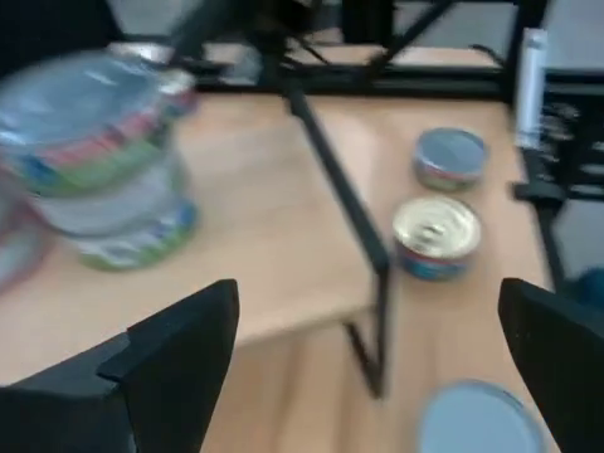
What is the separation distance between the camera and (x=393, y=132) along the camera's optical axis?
1.923 feet

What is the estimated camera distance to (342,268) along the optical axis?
0.247m

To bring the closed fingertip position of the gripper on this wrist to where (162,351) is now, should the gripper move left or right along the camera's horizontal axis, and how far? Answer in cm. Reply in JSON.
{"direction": "left", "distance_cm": 4.0}

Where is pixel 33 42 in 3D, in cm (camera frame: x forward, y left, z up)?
(162.0, 103.1, 70.9)

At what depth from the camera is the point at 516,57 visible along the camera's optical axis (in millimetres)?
547

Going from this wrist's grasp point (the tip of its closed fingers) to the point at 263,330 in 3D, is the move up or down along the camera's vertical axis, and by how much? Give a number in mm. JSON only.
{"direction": "down", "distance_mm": 37}

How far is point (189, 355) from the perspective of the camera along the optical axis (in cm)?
8.0

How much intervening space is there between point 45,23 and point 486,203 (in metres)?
1.800

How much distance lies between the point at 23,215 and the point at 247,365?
210 millimetres

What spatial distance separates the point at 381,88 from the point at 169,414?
63.3cm

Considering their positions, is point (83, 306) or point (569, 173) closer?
point (83, 306)

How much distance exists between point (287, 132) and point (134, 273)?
0.168m

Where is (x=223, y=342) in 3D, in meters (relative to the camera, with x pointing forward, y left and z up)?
(0.098, 0.019, -0.028)

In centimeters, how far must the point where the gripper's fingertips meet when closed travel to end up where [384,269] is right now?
9.5

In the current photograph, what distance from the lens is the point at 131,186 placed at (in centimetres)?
21.9

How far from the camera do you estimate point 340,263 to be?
0.249 m

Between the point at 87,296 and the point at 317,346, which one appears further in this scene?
the point at 317,346

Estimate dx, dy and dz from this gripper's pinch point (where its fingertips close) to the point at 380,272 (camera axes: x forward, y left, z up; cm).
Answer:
(9.3, -2.3, -0.3)

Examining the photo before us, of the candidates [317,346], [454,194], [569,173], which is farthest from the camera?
[569,173]

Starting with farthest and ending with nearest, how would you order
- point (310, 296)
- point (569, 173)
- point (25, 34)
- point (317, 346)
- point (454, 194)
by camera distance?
point (25, 34) → point (569, 173) → point (454, 194) → point (317, 346) → point (310, 296)

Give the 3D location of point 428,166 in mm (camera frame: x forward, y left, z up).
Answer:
(473, -149, 70)

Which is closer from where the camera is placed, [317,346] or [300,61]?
[317,346]

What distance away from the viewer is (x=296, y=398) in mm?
340

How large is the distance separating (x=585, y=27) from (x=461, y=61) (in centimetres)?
203.9

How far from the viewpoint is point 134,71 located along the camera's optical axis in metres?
0.227

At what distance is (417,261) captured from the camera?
38.7 cm

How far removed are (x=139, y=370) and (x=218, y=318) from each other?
30mm
